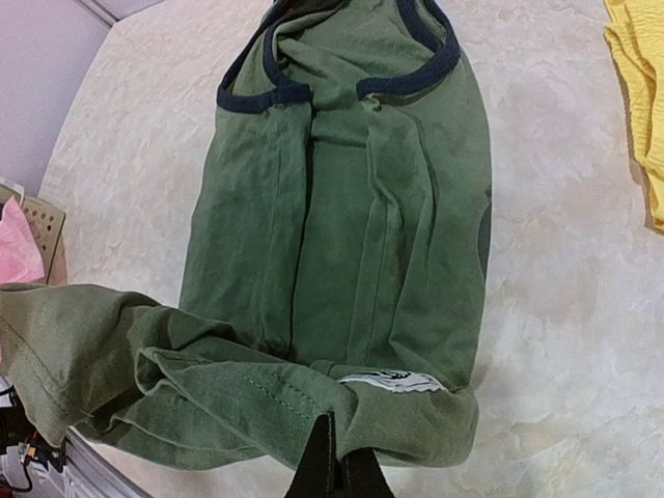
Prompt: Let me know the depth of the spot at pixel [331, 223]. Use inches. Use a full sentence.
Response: The spot at pixel [331, 223] appears at a camera distance of 10.8 inches.

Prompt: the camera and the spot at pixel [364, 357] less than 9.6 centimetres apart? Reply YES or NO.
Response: NO

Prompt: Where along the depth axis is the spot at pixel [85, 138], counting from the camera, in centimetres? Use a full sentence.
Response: The camera is separated from the spot at pixel [85, 138] by 45.5 centimetres.

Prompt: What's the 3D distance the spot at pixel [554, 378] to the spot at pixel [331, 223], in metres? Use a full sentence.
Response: The 3D distance between the spot at pixel [554, 378] and the spot at pixel [331, 223] comes to 0.204 metres.

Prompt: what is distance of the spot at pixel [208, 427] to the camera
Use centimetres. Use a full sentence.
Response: From the viewpoint of this photo, the spot at pixel [208, 427] is 12.1 centimetres away.

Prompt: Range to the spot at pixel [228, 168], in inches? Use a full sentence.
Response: The camera sees the spot at pixel [228, 168] at a depth of 12.5 inches.

